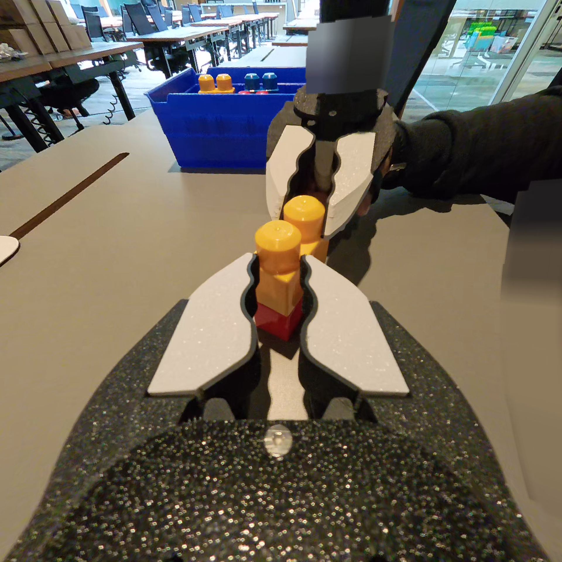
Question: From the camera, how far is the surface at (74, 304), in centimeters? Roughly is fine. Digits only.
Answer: 22

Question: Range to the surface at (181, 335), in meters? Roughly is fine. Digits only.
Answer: 0.08

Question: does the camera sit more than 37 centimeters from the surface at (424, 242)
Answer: No

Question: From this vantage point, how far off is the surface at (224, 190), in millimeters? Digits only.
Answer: 352

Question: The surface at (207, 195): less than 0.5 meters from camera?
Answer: Yes

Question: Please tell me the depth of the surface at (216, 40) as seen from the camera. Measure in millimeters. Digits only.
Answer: 4097

